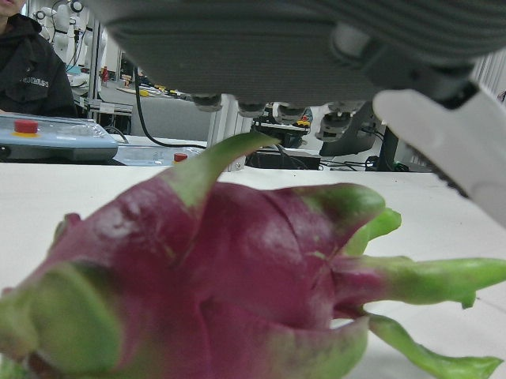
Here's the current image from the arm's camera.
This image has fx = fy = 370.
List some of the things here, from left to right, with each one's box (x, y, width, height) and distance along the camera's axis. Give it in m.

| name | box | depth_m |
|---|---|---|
| red dragon fruit | [0, 133, 506, 246] | 0.104 |
| red emergency stop button | [14, 119, 24, 15] | 0.493 |

